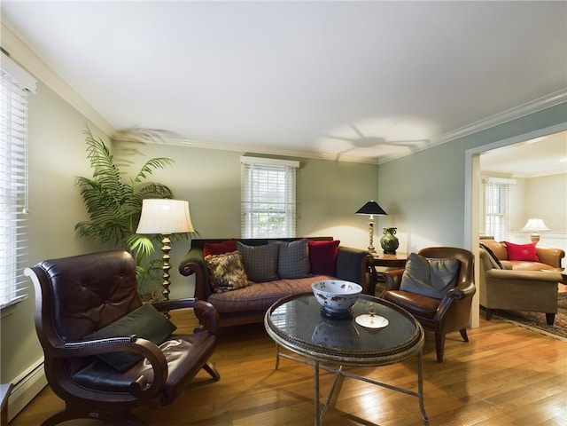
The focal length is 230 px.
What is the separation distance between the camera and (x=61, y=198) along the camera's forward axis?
6.29 feet

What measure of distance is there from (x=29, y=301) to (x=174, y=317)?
150cm

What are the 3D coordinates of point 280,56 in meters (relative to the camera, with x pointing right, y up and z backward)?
(-0.02, 1.03, -1.53)

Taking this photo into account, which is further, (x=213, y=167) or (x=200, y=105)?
(x=213, y=167)

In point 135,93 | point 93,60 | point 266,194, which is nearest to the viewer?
point 93,60

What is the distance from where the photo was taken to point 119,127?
2.74 m

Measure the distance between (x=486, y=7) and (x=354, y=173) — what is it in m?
2.87

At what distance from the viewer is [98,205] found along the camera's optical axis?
2.38 m

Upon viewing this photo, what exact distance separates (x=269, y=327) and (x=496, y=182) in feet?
21.2

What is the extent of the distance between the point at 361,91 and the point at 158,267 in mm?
2881

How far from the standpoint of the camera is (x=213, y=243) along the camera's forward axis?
9.67ft

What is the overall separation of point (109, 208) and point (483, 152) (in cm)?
410

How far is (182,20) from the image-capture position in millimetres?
1259

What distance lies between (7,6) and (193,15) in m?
0.94

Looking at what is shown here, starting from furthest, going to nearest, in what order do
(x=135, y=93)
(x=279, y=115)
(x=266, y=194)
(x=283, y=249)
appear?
(x=266, y=194)
(x=283, y=249)
(x=279, y=115)
(x=135, y=93)

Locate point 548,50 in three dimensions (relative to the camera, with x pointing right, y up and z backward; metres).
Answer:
(1.67, 1.03, -1.47)

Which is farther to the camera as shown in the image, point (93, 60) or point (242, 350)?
point (242, 350)

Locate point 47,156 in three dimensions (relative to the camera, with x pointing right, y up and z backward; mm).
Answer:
(-1766, 421, -1737)

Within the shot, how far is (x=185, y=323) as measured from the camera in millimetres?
2678

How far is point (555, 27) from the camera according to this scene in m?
1.29

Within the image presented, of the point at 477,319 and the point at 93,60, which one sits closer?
the point at 93,60

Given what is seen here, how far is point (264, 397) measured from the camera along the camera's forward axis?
1.58m

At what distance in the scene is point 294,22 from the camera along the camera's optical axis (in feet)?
4.14
